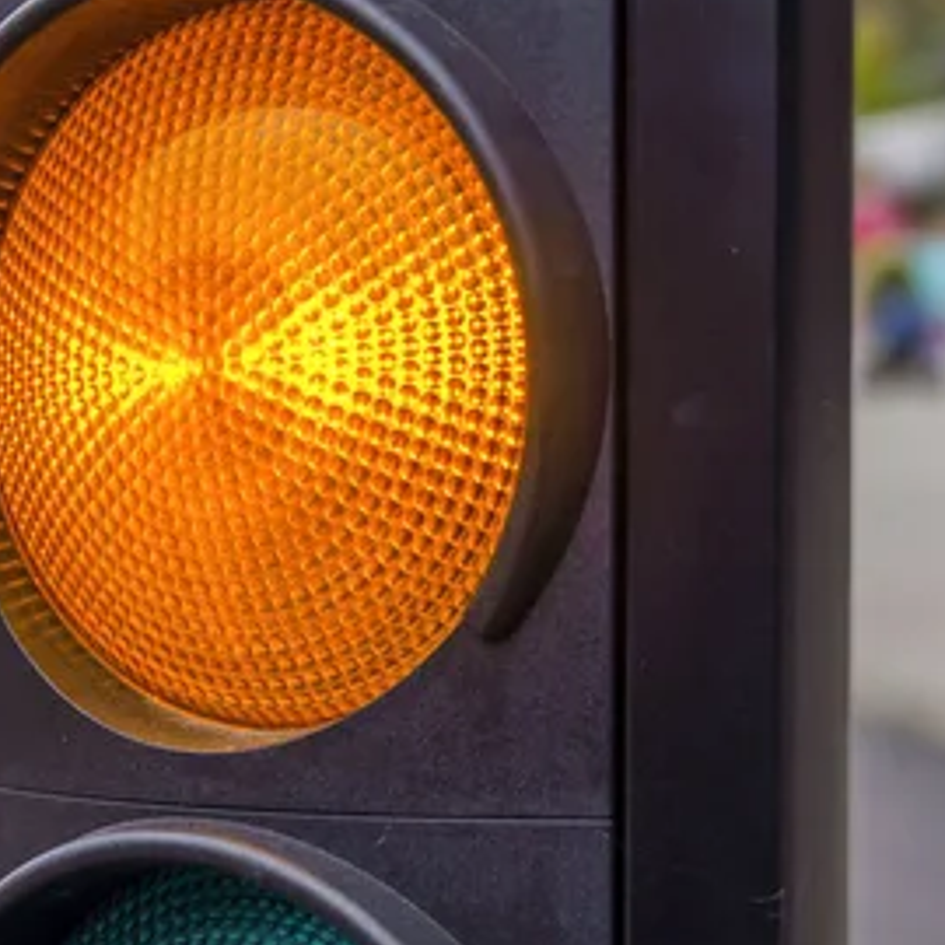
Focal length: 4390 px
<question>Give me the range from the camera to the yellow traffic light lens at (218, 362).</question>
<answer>118.3 centimeters from the camera.</answer>
